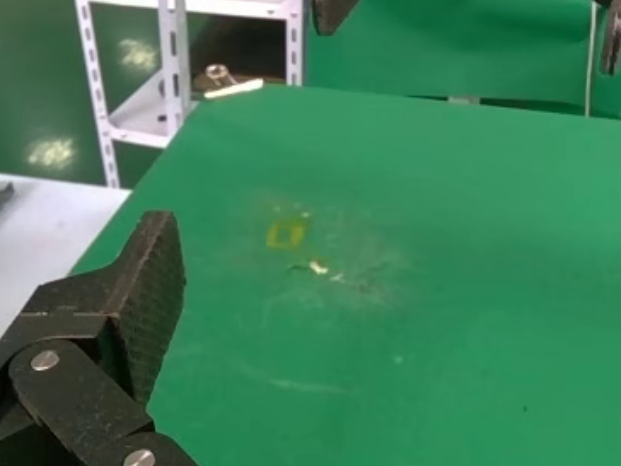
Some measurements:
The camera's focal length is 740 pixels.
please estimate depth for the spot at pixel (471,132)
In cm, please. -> 79.1 cm
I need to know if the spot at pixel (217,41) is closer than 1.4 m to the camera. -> no
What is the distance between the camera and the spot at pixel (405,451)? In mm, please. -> 477 mm
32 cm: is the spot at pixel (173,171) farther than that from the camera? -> yes
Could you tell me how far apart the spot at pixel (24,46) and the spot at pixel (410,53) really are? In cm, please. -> 185.0 cm
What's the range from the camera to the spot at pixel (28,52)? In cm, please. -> 270.1 cm
